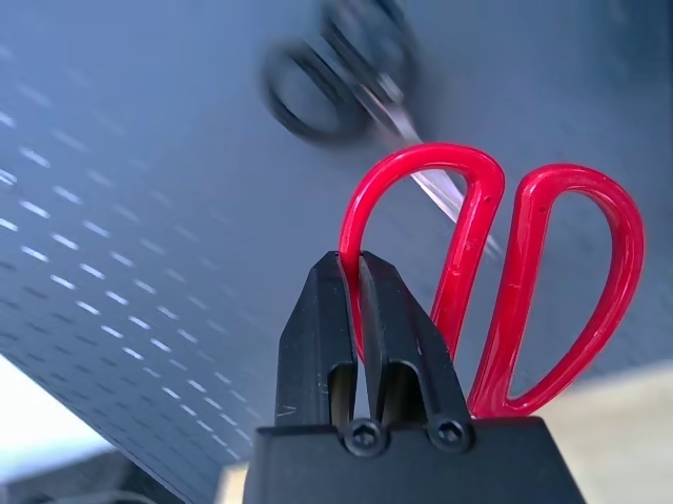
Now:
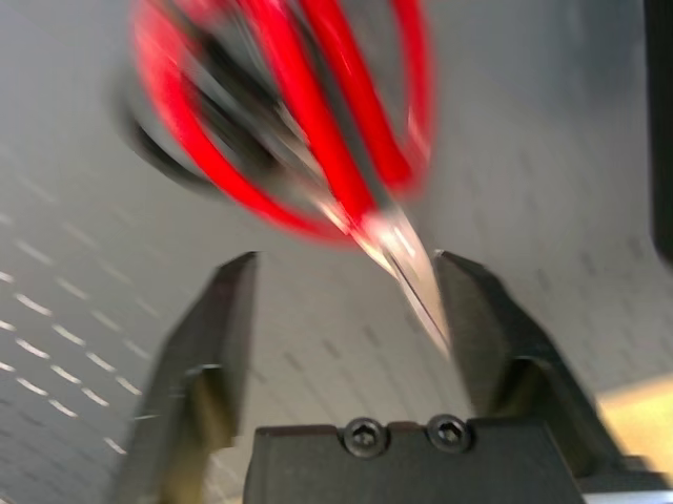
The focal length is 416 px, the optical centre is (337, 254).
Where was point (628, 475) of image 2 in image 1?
on the gripper
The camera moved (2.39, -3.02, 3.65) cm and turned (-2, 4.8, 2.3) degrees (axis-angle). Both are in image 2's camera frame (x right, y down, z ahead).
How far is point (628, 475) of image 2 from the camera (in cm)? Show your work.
In image 1: it moves with the camera, so can't triangulate
Estimated depth ≈ 6.9 cm
